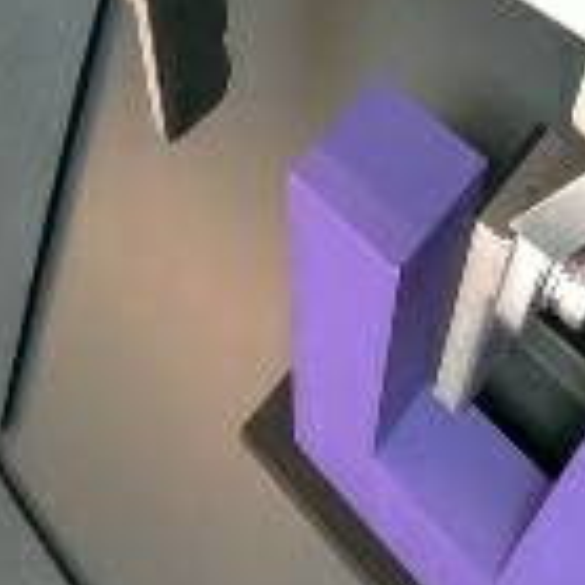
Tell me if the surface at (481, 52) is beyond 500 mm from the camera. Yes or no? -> no
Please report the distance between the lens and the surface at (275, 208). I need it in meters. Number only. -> 0.256
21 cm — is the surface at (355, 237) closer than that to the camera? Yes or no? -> yes
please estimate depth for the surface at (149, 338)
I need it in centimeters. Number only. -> 29.8
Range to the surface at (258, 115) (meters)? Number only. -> 0.257
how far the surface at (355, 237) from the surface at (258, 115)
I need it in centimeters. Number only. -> 13.3
